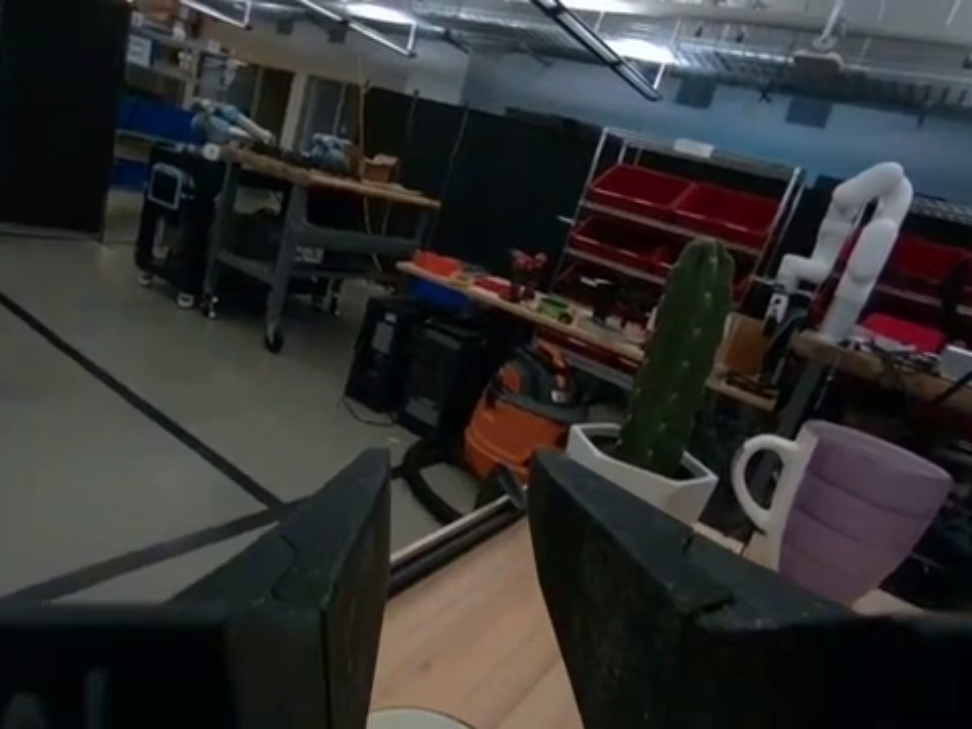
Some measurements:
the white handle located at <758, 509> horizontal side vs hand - Right
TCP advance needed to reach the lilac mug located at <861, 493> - 26.5 cm
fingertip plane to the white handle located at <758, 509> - 30.5 cm
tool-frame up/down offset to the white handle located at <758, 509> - 19.4 cm down
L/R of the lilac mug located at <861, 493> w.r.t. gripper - Right
